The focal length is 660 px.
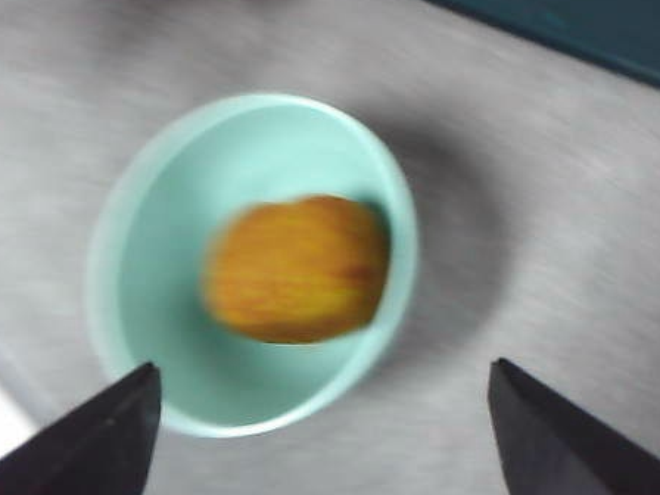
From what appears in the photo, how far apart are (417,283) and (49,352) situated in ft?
0.601

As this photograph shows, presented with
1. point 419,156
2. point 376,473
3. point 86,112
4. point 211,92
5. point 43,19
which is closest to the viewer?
point 376,473

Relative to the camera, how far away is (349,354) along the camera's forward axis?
26.1cm

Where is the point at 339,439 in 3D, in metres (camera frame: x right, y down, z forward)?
(0.004, 0.074, 0.258)

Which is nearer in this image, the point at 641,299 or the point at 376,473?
the point at 641,299

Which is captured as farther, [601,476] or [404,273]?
[404,273]

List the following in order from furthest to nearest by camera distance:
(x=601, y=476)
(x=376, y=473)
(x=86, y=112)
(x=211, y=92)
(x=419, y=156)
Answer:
1. (x=86, y=112)
2. (x=211, y=92)
3. (x=419, y=156)
4. (x=376, y=473)
5. (x=601, y=476)

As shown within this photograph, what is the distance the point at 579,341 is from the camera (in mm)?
234

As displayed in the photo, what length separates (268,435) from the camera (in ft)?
0.885

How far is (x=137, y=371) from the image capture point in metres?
0.116

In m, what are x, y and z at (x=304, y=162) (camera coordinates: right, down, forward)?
(-0.010, -0.034, 0.267)

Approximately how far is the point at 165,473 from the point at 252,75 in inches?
7.21

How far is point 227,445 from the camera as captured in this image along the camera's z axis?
27.5 cm

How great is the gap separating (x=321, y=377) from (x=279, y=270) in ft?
0.162

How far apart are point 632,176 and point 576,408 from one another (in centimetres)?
16.3

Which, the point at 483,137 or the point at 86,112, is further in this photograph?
the point at 86,112

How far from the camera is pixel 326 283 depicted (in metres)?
0.226

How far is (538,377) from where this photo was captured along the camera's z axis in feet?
0.774

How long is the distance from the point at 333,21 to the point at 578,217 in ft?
0.471

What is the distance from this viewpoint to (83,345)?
0.315 m

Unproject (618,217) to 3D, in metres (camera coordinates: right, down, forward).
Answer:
(0.102, -0.011, 0.238)

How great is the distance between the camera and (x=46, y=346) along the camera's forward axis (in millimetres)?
323

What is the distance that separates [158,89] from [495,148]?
17.5 centimetres
